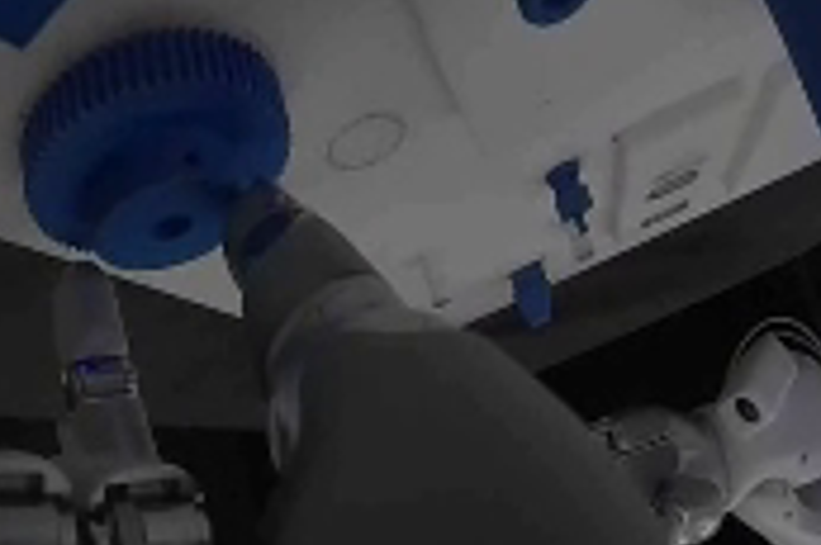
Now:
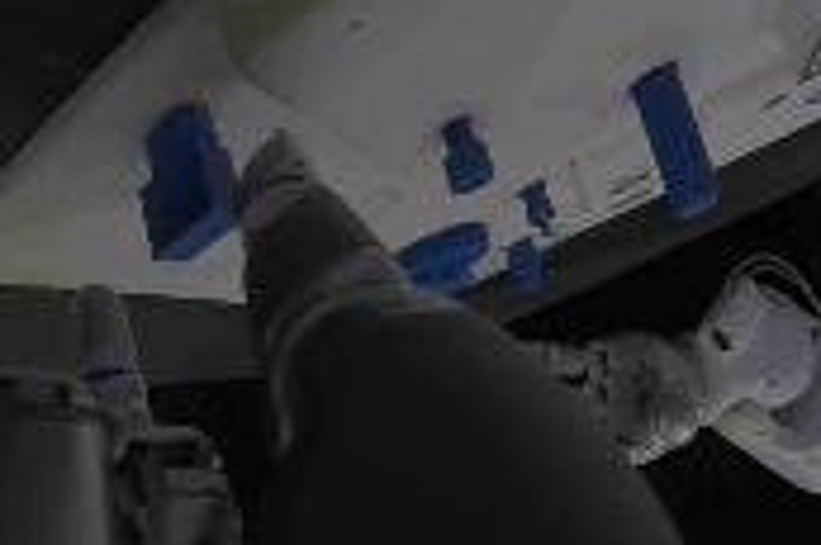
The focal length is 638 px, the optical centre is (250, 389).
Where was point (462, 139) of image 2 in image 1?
out of view
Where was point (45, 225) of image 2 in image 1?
out of view
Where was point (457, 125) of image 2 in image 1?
out of view
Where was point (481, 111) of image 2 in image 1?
out of view
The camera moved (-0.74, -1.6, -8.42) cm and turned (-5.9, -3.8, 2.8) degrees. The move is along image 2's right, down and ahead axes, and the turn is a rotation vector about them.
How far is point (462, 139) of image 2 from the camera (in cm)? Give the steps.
Same point in image 1: out of view, so can't triangulate
Depth by eye ~ 16.2 cm
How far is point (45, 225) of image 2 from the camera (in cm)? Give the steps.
Same point in image 1: out of view, so can't triangulate
Depth by eye ~ 17.9 cm
